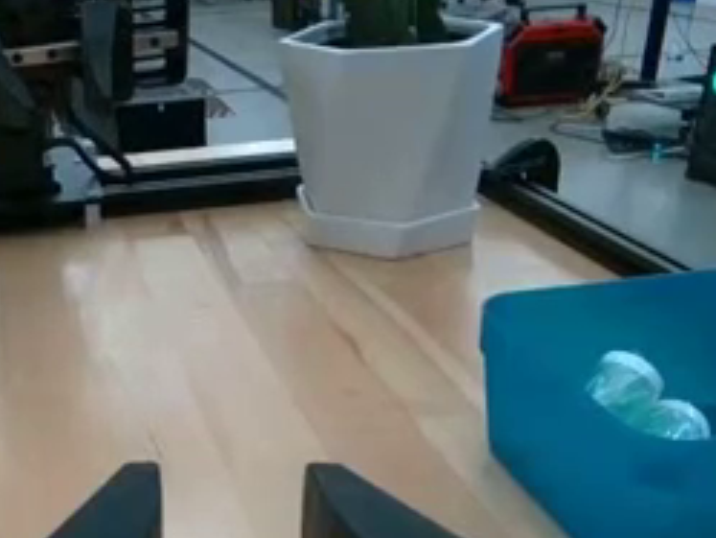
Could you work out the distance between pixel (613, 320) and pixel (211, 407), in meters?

Straight line: 0.191 metres.

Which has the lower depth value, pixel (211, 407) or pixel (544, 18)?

Closer: pixel (211, 407)

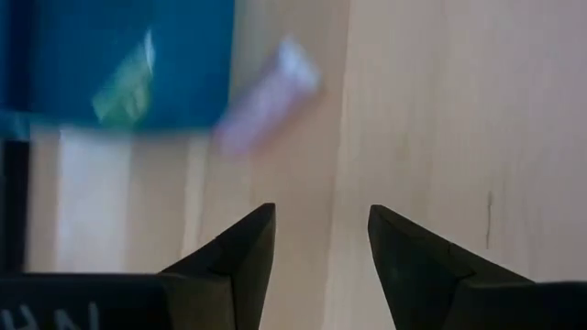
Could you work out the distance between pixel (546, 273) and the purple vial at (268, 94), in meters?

Straight line: 0.151 metres.

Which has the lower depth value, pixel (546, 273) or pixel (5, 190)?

Closer: pixel (546, 273)

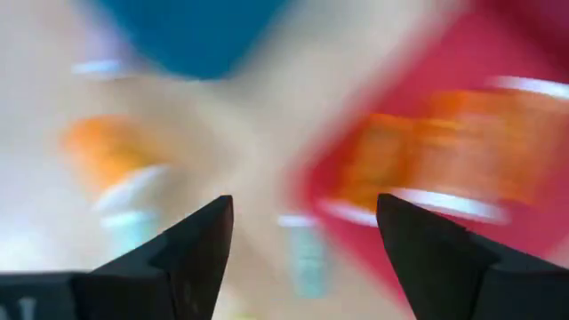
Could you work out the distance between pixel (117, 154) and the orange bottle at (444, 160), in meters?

Straight line: 0.264 metres.

